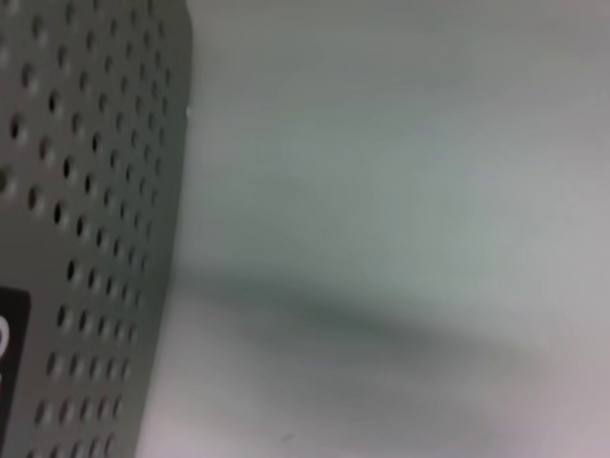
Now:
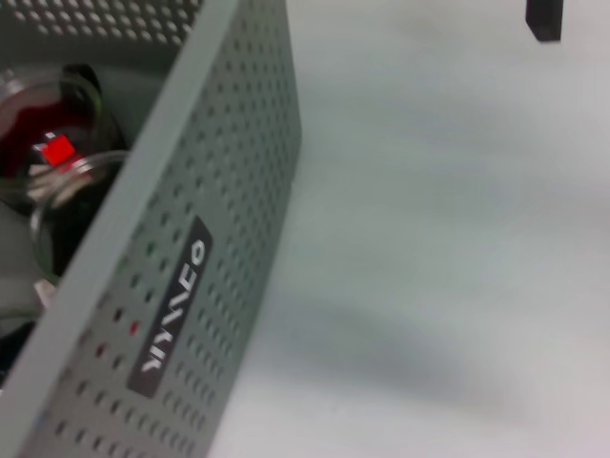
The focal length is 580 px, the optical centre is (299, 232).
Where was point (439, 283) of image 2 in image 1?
[410, 240]
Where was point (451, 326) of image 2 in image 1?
[430, 301]
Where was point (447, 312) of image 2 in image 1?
[424, 281]
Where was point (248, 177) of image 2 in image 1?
[91, 149]
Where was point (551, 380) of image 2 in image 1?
[569, 362]
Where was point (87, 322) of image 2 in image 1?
out of view
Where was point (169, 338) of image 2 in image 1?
out of view
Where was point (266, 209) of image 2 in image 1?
[144, 176]
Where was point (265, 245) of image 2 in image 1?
[154, 227]
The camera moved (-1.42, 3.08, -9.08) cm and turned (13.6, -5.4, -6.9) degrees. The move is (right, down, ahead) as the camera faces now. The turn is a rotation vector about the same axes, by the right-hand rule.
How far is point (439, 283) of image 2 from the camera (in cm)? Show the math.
Match in image 1: (410, 240)
Lens distortion: small
Corrected for the turn = (410, 240) rotated by (-13.6, 5.4, 6.9) degrees = (463, 400)
Parallax in y = 400 - 283 = 117 px
Pixels from centre = 400 - 232 = 168 px
Depth = (focal length * move down - pixels from centre * move ahead) / parallax = (580 * 3.08 - 168 * (-9.08)) / 117 = (1786.4 - (-1525.44)) / 117 = 3311.84 / 117 = 28.3 cm
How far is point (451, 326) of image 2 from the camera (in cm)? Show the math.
Match in image 1: (430, 301)
Lens distortion: small
Corrected for the turn = (430, 301) rotated by (-13.6, 5.4, 6.9) degrees = (480, 472)
Parallax in y = 472 - 326 = 146 px
Pixels from centre = 472 - 232 = 240 px
Depth = (focal length * move down - pixels from centre * move ahead) / parallax = (580 * 3.08 - 240 * (-9.08)) / 146 = (1786.4 - (-2179.2)) / 146 = 3965.6 / 146 = 27.2 cm
